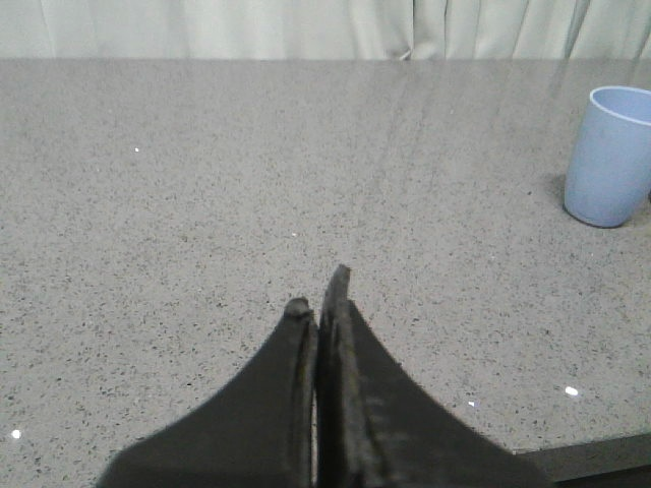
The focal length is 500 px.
### Where along the depth axis is the point at (x=507, y=230), counting from the camera, in cm? Tell me briefly.
Roughly 44.3 cm.

### If I'm looking through this camera, how far away is the point at (x=408, y=94), in cm? Tell me briefly.
Close to 69.4 cm.

### Camera-to-point at (x=348, y=351) range, in cm? Tell me briefly.
Approximately 9.1 cm.

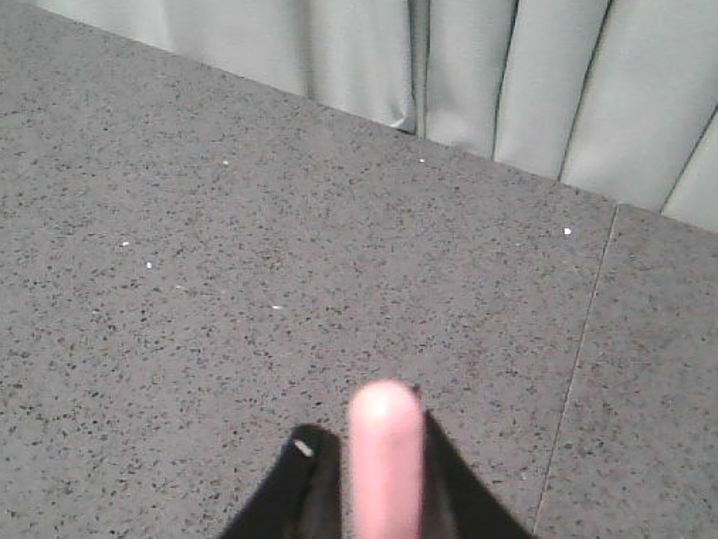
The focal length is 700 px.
### Where along the depth axis is the point at (x=48, y=348), counting from the camera, in cm? Tell me briefly.
Roughly 33.5 cm.

### If I'm looking through this camera, how far away is the point at (x=358, y=403), in cm? Tell me briefly.
Close to 8.7 cm.

### Camera-to-point at (x=636, y=342) range, in cm? Tell me briefly.
Approximately 38.8 cm.

